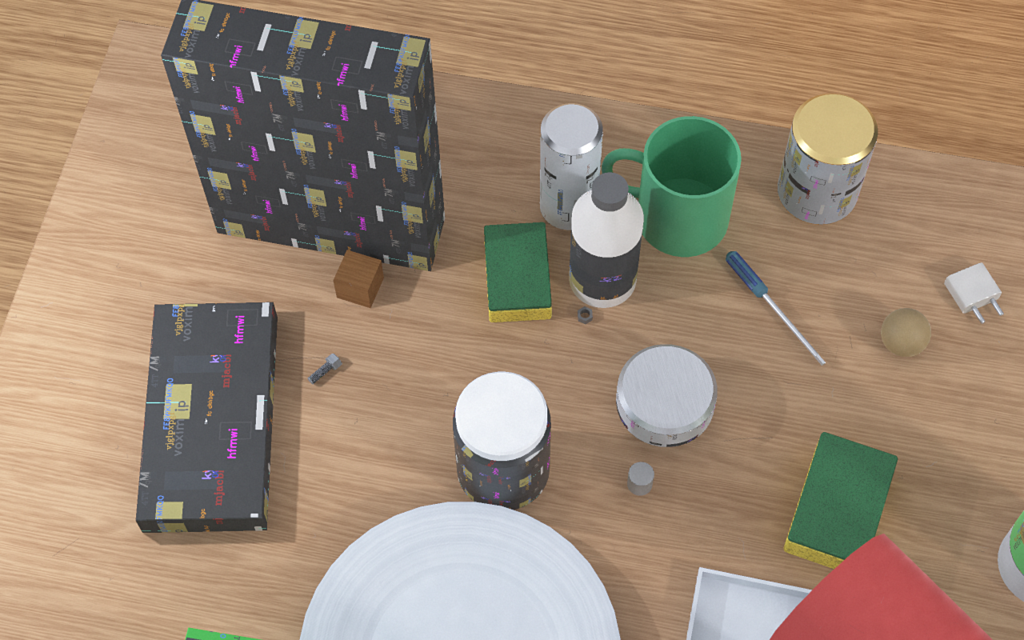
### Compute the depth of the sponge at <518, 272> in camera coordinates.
Around 1.52m

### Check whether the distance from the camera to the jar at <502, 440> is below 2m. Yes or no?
Yes

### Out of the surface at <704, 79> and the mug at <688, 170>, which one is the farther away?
The surface at <704, 79>

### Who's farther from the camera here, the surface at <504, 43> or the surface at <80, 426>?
The surface at <504, 43>

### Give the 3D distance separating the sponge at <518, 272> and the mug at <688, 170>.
Around 0.19m

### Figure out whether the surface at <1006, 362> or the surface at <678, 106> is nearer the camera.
The surface at <1006, 362>

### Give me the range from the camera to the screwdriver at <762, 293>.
Around 1.53m

